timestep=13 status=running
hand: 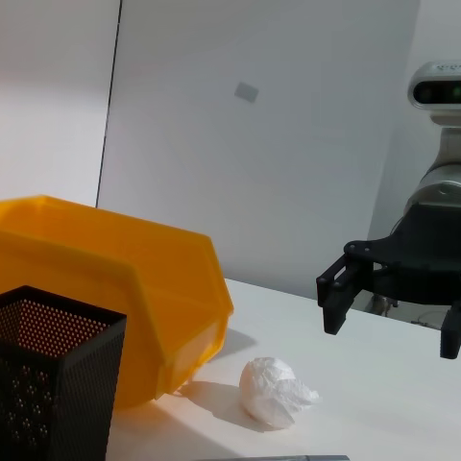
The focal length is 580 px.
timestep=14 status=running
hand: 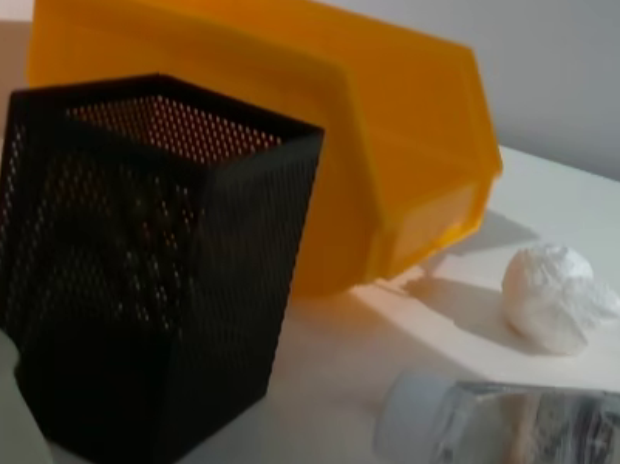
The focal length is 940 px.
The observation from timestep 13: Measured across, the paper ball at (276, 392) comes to 0.05 meters.
